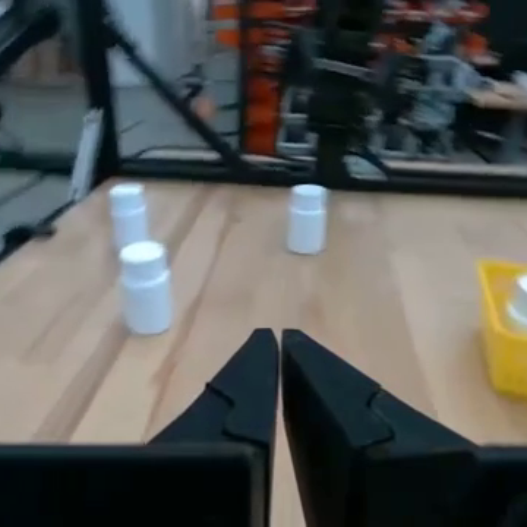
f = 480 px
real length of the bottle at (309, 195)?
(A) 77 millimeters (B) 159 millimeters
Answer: A
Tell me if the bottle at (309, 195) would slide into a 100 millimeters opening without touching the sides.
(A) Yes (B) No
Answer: A
